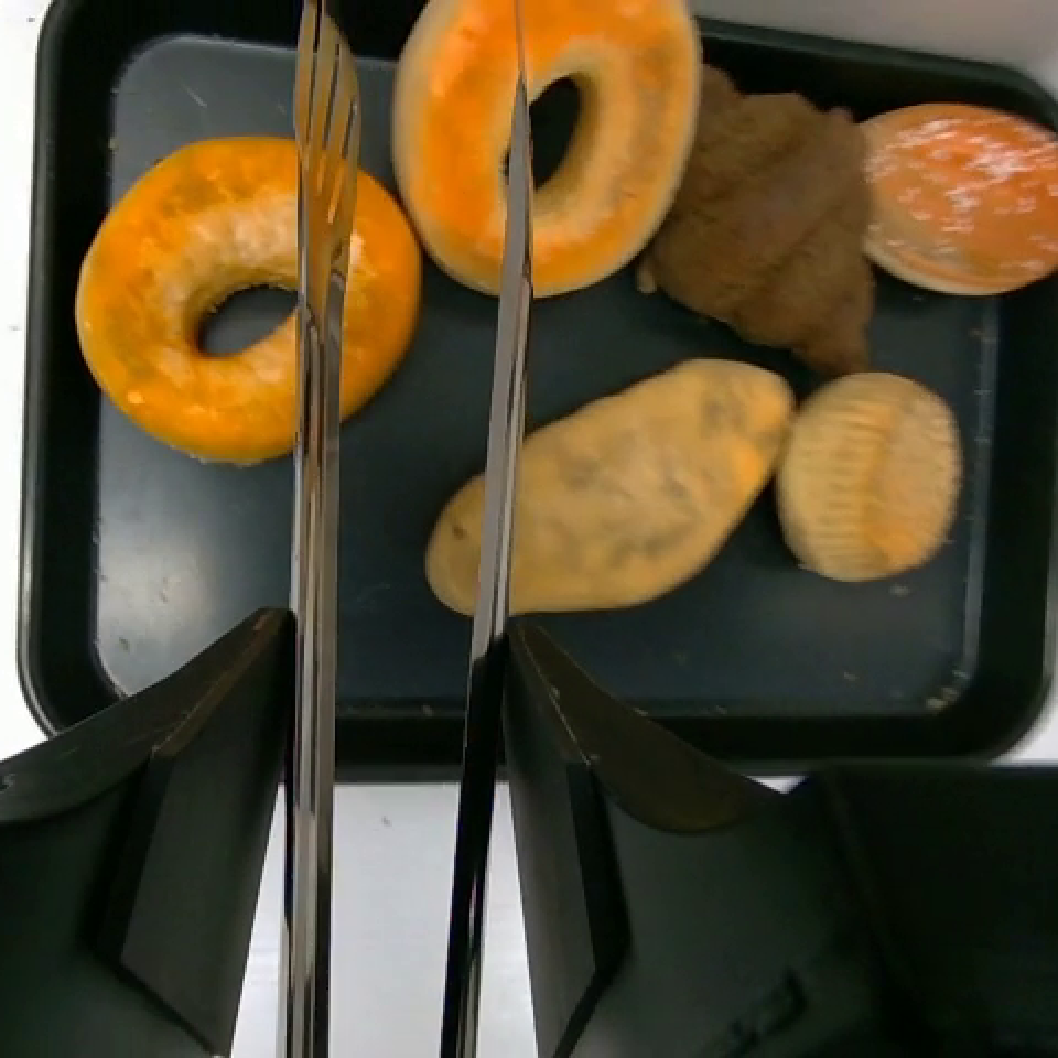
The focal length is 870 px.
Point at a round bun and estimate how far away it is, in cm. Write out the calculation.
Location: (871, 474)
Edges: (869, 373), (869, 580)
Size in the image = 580 - 373 = 207 px
Real size ~ 6.5 cm
Depth = focal length * real size / size in the image = 870 * 6.5 / 207 = 27.3 cm
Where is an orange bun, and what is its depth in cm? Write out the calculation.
Location: (975, 195)
Edges: (972, 106), (972, 296)
Size in the image = 296 - 106 = 190 px
Real size ~ 5.8 cm
Depth = focal length * real size / size in the image = 870 * 5.8 / 190 = 26.6 cm
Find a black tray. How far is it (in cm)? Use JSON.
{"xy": [54, 441], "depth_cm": 24.3}
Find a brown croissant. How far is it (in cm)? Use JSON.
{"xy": [781, 219], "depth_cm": 24.8}
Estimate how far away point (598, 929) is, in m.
0.065
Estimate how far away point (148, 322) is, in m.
0.225
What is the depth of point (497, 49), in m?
0.221
